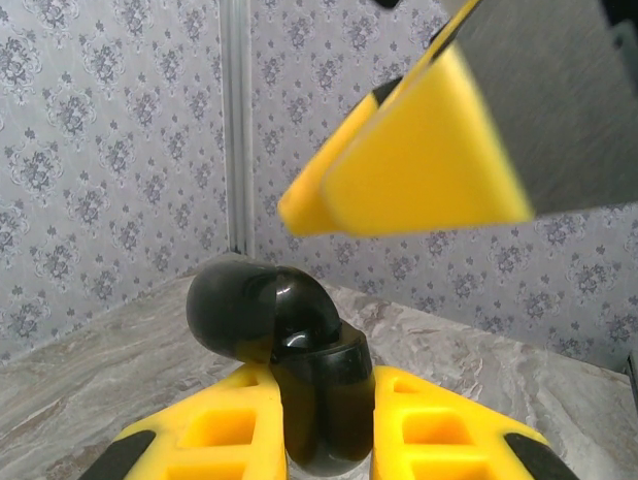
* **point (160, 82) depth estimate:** 65.0 centimetres
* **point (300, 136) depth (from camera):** 76.3 centimetres
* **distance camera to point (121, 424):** 43.8 centimetres
